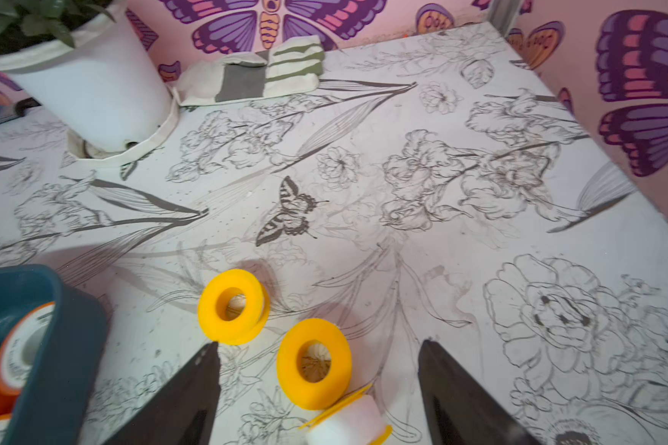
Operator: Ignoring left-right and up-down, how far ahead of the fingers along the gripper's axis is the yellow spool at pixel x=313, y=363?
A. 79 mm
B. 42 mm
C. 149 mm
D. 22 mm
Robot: A
